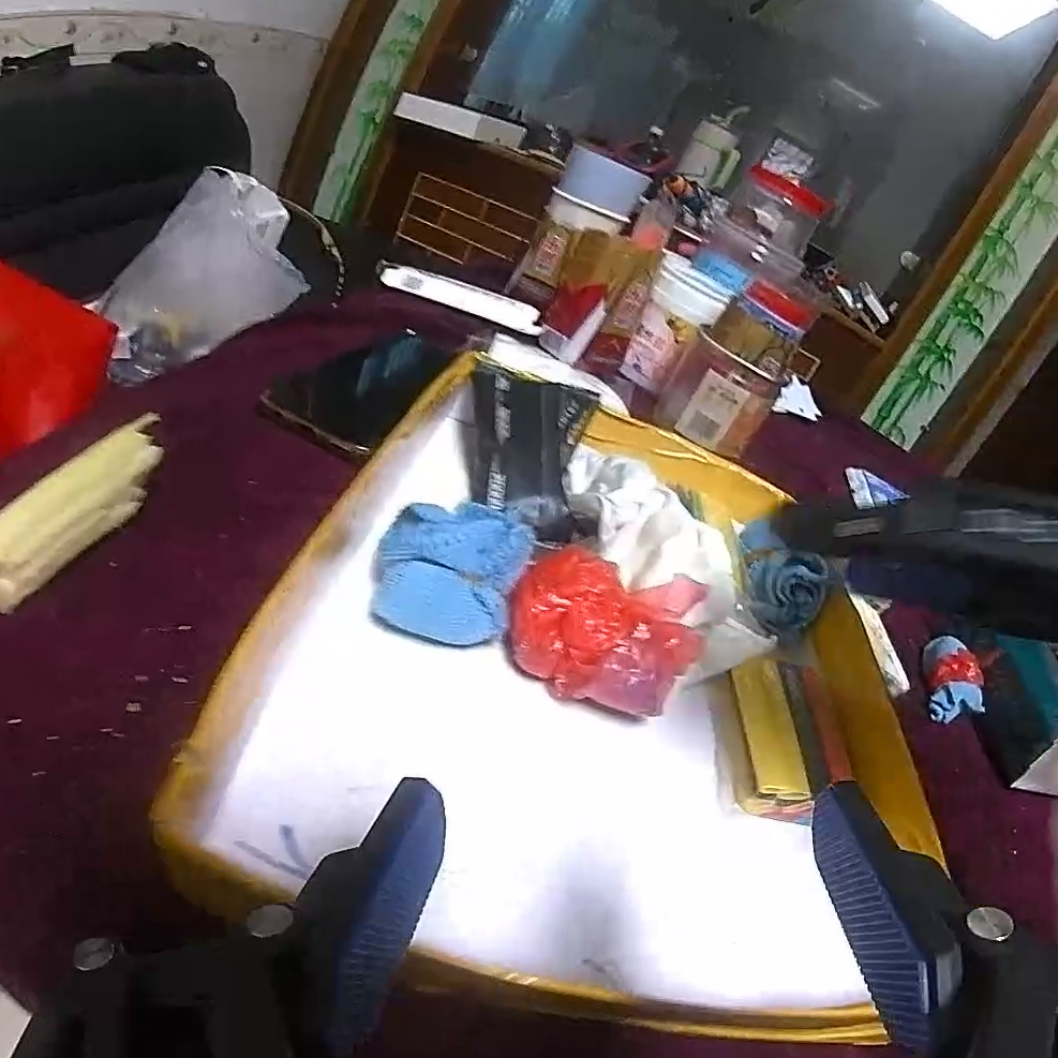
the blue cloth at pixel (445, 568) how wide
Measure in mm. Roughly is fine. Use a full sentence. The true width of the blue cloth at pixel (445, 568) is 51 mm.
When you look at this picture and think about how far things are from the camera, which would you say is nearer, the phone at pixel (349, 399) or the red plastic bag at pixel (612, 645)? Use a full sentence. Looking at the phone at pixel (349, 399) and the red plastic bag at pixel (612, 645), what sits nearer the lens is the red plastic bag.
